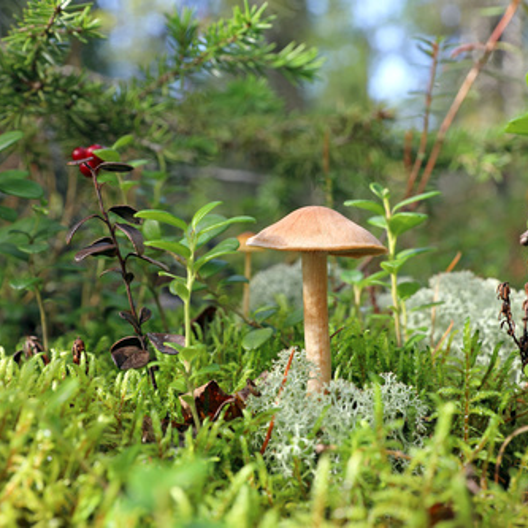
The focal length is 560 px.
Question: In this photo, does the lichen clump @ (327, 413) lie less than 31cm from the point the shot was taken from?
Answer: yep

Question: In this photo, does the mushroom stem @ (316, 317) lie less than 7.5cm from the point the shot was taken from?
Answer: nope

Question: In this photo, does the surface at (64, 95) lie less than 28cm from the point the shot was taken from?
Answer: yep

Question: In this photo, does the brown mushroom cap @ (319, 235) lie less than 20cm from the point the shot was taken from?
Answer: yep

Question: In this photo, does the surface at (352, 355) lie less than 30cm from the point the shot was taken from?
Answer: yep

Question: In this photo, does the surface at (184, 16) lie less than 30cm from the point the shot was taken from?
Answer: yep

